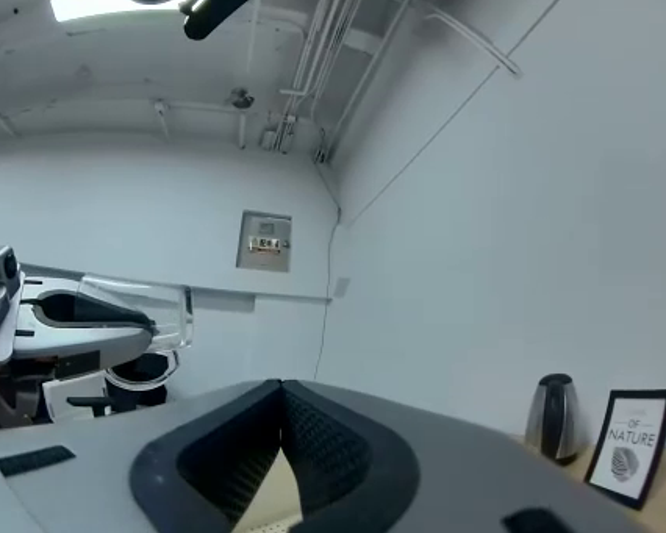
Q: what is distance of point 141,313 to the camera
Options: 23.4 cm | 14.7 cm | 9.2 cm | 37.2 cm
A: 14.7 cm
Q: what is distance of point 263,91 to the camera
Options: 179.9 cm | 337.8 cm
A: 179.9 cm
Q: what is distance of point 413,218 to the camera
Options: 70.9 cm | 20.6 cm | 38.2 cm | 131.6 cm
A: 131.6 cm
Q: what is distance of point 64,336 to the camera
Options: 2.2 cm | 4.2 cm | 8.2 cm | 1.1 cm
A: 8.2 cm
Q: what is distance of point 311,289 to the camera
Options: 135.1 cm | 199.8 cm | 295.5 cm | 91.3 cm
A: 199.8 cm
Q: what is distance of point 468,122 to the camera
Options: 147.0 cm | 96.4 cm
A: 96.4 cm
